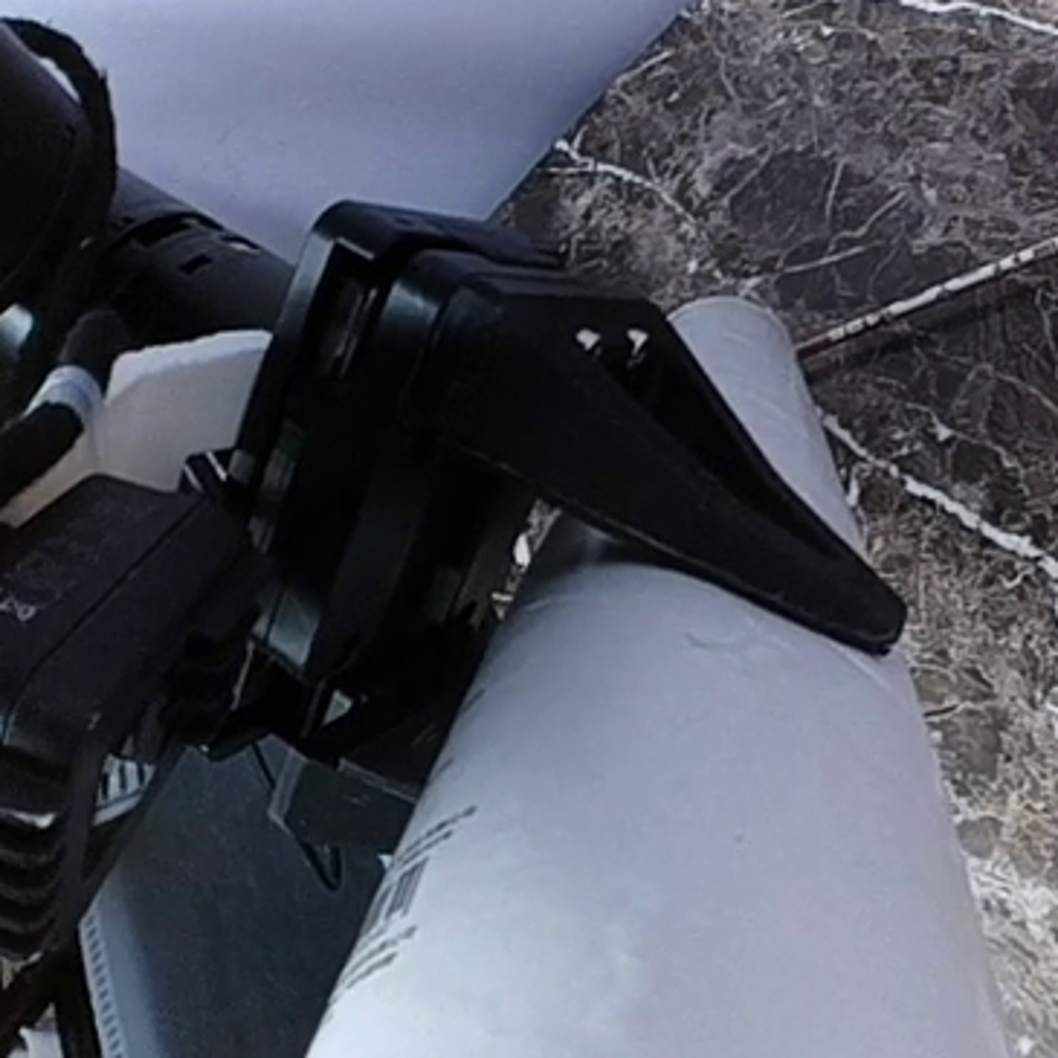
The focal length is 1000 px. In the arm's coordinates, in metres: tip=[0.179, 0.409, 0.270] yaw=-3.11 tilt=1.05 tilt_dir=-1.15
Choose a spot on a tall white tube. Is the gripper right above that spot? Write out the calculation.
Tall white tube: at (671, 931)
Spot straight below the gripper: (657, 975)
Offset right in the image: about 0.015 m
Offset up in the image: about 0.005 m
Image right, in the arm's axes = (cos(yaw), sin(yaw)) = (cos(-3.11), sin(-3.11)) = (-1.000, -0.032)
Image up, in the arm's axes = (-sin(yaw), cos(yaw)) = (0.032, -1.000)
Move = offset right * image right + offset up * image up = 0.015 * (-1.000, -0.032) + 0.005 * (0.032, -1.000) = (-0.015, -0.005) m
New position = tip + move = (0.179, 0.409) + (-0.015, -0.005) = (0.164, 0.404) m
Length of the move = sqrt((-0.015)^2 + (-0.005)^2) = 0.016 m
Lined up (within 0.02 m)? 0.016 < 0.02, so yes
